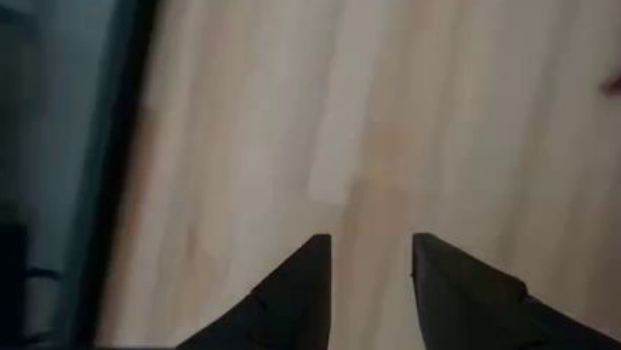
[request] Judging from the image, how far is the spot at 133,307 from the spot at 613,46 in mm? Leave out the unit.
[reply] 264
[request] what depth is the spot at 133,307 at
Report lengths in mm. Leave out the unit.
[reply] 271
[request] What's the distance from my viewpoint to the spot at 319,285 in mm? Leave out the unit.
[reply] 78
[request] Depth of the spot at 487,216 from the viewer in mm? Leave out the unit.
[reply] 158
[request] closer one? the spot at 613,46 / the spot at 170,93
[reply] spot at 613,46
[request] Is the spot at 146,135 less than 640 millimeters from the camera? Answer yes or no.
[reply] yes
